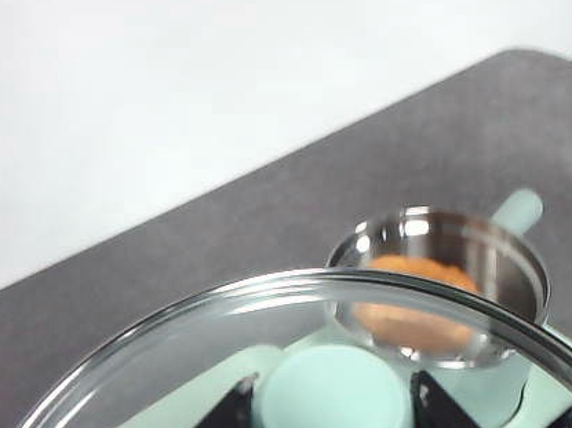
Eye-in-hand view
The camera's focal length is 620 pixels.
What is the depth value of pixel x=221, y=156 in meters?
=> about 0.804 m
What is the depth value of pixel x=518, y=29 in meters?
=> about 1.067 m
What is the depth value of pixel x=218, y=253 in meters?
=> about 0.705 m
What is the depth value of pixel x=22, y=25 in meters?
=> about 0.604 m
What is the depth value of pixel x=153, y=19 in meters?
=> about 0.675 m
